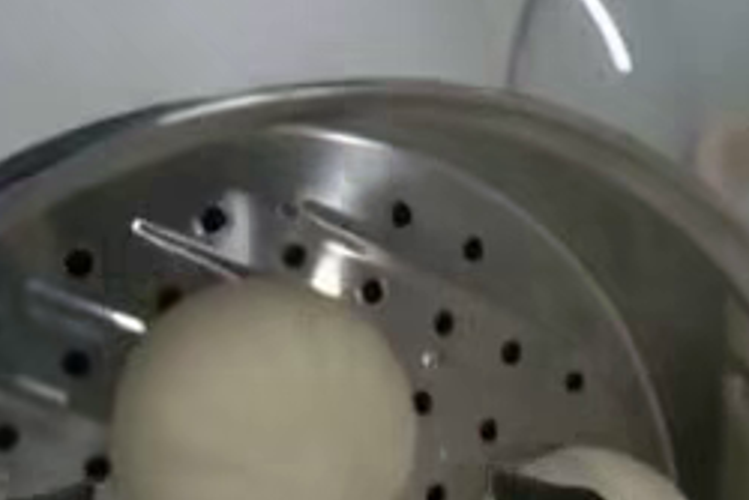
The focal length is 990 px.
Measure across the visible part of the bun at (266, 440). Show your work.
Actual size ≈ 7.9 cm
Edge pixels: (111, 417), (413, 462)
Apparent size = sqrt((413 - 111)^2 + (462 - 417)^2) = 305 px
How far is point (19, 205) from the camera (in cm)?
17.1
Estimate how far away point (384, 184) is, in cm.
26.9
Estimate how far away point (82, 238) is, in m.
0.24
